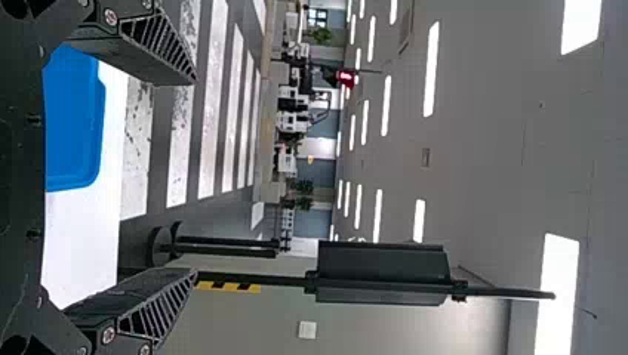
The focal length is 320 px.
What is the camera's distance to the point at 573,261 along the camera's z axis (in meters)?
1.871

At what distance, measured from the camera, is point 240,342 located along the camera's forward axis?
2291 mm

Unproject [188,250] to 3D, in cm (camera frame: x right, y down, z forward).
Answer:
(-91.5, 54.7, 232.5)

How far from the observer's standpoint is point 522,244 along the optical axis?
91.97 inches

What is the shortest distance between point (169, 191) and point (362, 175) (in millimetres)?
6435

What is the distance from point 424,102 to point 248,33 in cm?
277.3

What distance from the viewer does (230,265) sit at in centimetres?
244.5

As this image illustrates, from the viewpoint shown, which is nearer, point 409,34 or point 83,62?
point 83,62

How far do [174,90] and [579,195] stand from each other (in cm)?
278.8

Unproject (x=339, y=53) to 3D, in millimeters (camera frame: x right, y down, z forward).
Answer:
(766, -3722, 9754)

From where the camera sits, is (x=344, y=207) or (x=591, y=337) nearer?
(x=591, y=337)

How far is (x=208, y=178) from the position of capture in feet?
11.059

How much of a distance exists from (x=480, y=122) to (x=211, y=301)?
110.07 inches

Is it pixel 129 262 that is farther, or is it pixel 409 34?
pixel 409 34

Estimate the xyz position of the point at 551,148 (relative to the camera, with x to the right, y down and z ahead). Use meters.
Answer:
(1.578, -0.181, 2.117)

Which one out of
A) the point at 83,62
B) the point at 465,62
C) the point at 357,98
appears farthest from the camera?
the point at 357,98

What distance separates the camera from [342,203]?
9854 mm

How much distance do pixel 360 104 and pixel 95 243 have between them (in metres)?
8.701

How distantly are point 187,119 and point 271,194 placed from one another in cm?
406.7

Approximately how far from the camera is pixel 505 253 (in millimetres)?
2504

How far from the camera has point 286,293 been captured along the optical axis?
2.300 metres

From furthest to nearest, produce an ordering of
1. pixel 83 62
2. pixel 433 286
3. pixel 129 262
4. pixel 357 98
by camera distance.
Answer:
pixel 357 98 → pixel 129 262 → pixel 433 286 → pixel 83 62

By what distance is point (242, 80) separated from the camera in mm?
4611
